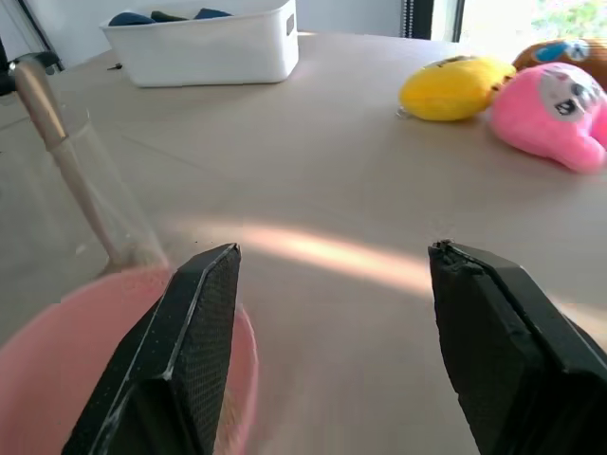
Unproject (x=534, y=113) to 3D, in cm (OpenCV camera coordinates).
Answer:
(17.9, -8.7, 28.5)

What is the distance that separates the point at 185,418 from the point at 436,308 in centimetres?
6.5

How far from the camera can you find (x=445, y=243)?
95 mm

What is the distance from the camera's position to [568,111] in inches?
10.78

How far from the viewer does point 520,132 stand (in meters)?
0.296

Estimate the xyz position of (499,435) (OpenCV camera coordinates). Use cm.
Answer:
(3.5, 3.6, 6.5)

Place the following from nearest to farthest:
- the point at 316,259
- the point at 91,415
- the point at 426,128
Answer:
1. the point at 91,415
2. the point at 316,259
3. the point at 426,128

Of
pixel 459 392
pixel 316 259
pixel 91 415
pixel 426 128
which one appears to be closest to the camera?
pixel 91 415

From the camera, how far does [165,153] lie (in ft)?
1.309

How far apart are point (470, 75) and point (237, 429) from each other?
330 mm

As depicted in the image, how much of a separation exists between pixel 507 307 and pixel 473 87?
32.0cm

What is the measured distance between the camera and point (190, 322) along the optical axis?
64 mm

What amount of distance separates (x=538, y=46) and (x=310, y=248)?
11.78 inches

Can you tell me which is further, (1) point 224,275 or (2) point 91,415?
(1) point 224,275

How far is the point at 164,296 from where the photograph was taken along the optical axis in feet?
0.231

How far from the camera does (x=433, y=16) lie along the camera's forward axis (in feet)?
2.397

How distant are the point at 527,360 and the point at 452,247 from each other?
3.6 cm

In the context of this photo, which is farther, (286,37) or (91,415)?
(286,37)

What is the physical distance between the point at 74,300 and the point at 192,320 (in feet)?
0.573

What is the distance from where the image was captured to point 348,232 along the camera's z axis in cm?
27.1

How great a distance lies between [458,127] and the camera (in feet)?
1.162

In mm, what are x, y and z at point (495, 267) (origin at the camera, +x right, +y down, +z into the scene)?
(39, 8, 74)
